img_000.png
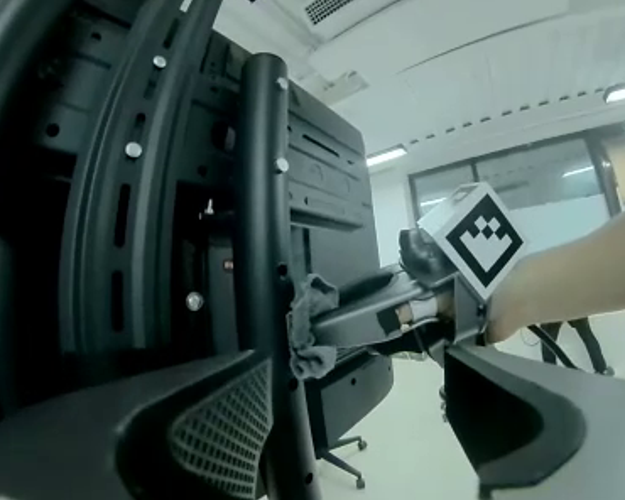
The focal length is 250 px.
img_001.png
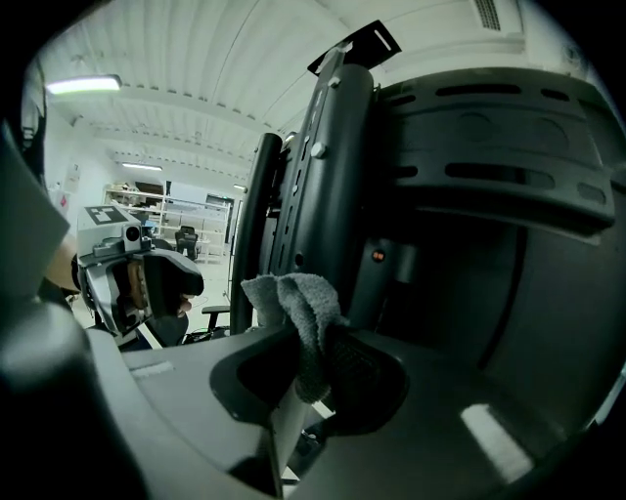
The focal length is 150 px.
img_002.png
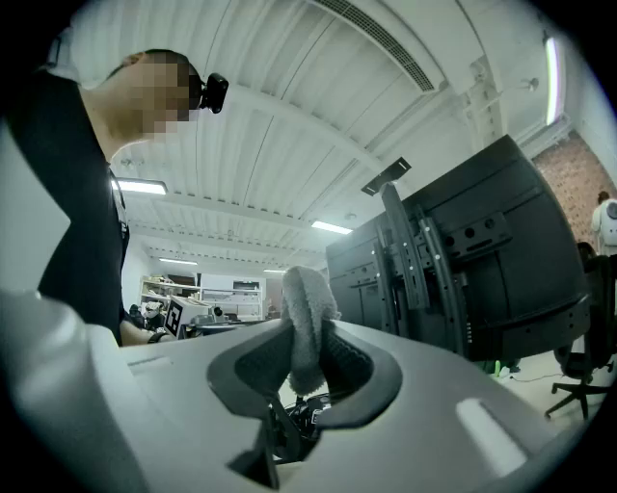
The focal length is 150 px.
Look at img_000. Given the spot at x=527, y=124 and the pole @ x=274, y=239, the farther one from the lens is the spot at x=527, y=124.
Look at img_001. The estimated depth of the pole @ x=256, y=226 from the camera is 0.268 meters.
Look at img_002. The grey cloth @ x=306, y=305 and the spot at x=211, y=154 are 2.086 meters apart.
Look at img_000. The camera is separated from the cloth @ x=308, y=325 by 0.197 meters.
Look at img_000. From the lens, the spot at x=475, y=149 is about 2.828 meters away.
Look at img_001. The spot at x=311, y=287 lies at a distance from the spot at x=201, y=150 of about 4.027 meters.
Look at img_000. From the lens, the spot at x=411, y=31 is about 1.093 meters away.
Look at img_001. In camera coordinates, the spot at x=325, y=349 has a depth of 0.095 meters.
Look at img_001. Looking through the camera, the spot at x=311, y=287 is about 0.102 meters away.
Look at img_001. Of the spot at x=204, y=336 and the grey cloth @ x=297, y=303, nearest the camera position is the grey cloth @ x=297, y=303.
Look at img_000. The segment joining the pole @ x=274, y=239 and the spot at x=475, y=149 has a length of 3.668 meters.
